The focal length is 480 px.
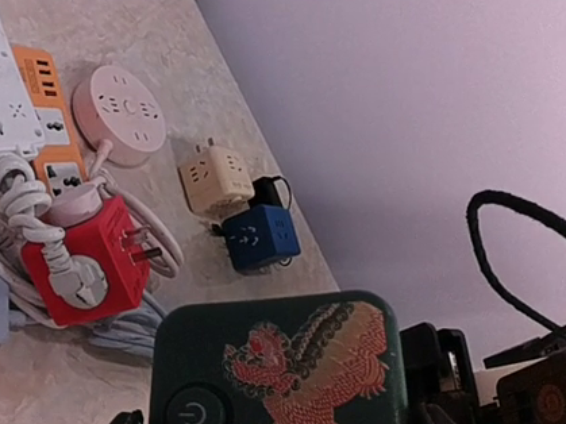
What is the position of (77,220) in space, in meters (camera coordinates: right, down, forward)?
(-0.123, 0.006, 0.269)

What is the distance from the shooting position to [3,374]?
260 millimetres

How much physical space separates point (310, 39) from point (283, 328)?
2.454ft

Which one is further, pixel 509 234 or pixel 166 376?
pixel 509 234

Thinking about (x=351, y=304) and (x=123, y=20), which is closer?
(x=351, y=304)

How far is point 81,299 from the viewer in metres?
0.253

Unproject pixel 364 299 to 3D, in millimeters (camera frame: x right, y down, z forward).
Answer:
(18, 19, 102)

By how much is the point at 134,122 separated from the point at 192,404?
1.271 ft

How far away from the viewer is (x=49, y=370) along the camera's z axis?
0.955 feet

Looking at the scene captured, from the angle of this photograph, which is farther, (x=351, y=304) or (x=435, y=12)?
(x=435, y=12)

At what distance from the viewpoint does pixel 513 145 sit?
0.678 m

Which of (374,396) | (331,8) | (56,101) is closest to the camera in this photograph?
(374,396)

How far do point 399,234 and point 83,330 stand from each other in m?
0.563

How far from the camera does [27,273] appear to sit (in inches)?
11.05

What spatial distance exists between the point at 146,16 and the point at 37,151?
1.236ft

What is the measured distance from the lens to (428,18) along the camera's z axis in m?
0.693

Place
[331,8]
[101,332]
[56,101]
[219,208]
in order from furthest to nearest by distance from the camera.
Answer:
[331,8], [219,208], [56,101], [101,332]

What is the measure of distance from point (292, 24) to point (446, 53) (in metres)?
0.268

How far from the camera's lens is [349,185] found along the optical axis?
0.794m

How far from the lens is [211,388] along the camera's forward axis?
0.095 m

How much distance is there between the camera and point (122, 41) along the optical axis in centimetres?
52.4

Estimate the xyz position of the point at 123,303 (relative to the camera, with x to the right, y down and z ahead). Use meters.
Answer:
(-0.096, 0.056, 0.275)

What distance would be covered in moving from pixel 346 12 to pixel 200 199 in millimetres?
443
